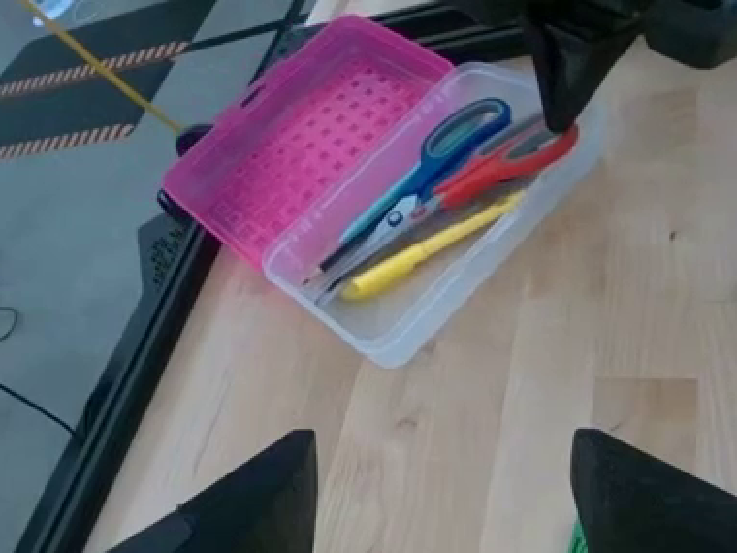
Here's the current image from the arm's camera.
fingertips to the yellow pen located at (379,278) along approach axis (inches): 11.8
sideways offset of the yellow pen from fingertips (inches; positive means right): -0.7
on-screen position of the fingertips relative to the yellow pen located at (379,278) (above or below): below
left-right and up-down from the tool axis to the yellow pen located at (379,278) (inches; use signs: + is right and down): (-0.7, 1.5)
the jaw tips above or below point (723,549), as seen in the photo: above
